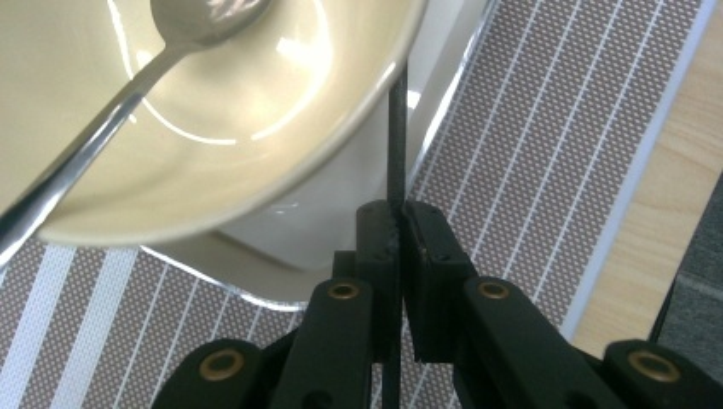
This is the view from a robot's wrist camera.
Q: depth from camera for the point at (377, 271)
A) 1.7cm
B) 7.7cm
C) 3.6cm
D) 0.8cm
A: B) 7.7cm
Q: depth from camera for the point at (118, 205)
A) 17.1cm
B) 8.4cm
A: B) 8.4cm
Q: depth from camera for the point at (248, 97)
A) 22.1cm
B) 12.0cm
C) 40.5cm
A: B) 12.0cm
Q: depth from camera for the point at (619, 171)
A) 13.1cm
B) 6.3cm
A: A) 13.1cm
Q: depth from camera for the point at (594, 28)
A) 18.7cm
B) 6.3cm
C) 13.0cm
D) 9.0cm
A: C) 13.0cm
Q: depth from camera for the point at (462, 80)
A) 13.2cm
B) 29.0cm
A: A) 13.2cm
